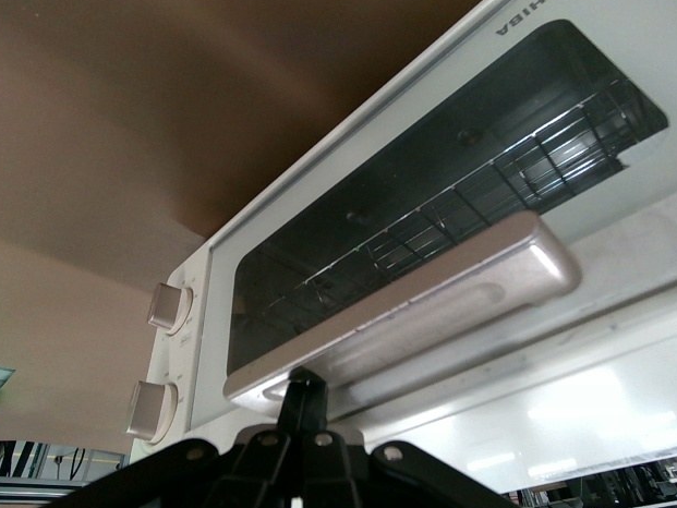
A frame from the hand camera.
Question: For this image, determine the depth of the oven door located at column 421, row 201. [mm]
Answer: About 196 millimetres from the camera.

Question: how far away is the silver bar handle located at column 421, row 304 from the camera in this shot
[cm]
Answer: Its depth is about 12.1 centimetres.

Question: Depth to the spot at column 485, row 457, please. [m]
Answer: 0.158 metres, roughly.

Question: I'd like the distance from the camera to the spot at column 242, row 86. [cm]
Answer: 26.2 centimetres.

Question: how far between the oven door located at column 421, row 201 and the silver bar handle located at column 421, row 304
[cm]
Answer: That's roughly 8.6 centimetres.

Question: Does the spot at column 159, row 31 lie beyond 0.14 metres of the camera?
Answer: Yes

